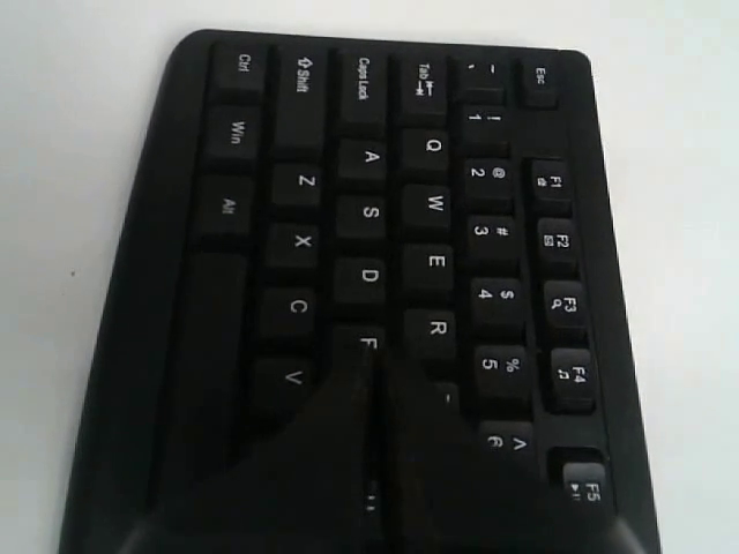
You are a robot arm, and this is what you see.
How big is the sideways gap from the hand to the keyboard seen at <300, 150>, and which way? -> Roughly 2.1 centimetres to the left for the keyboard seen at <300, 150>.
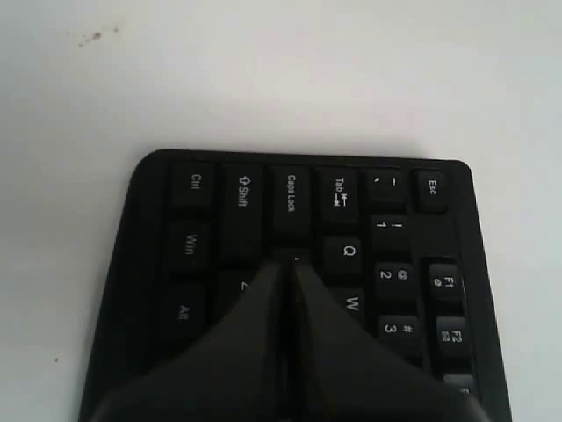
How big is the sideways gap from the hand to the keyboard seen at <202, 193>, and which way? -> Roughly 3.1 centimetres to the left for the keyboard seen at <202, 193>.
